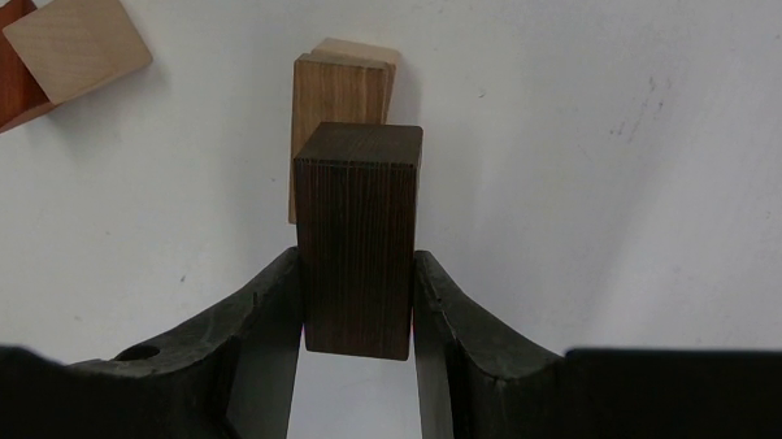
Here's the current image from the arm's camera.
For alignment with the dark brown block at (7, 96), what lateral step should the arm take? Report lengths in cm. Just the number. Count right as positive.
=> -13.0
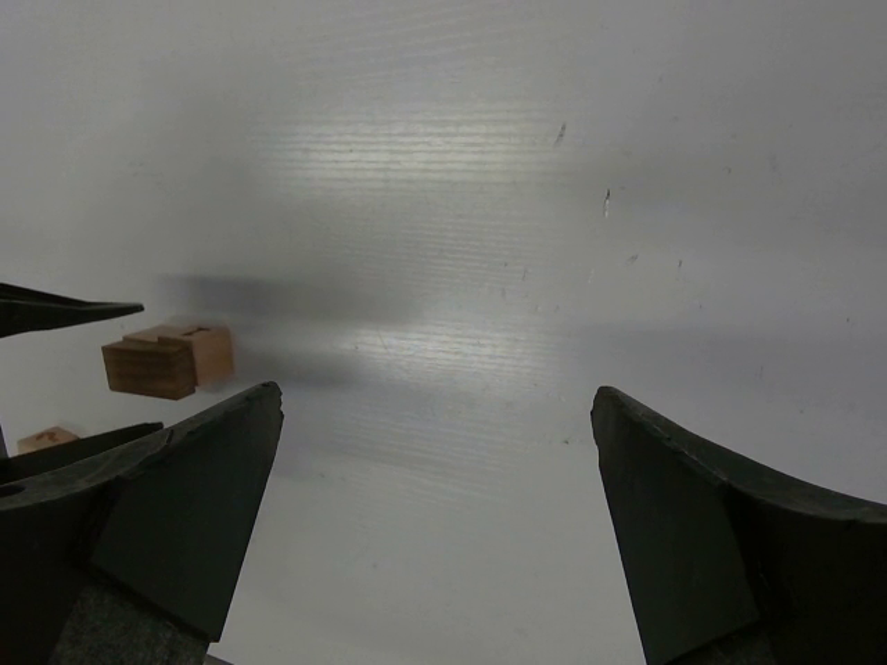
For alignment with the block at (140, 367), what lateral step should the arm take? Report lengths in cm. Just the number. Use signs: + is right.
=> -18.4
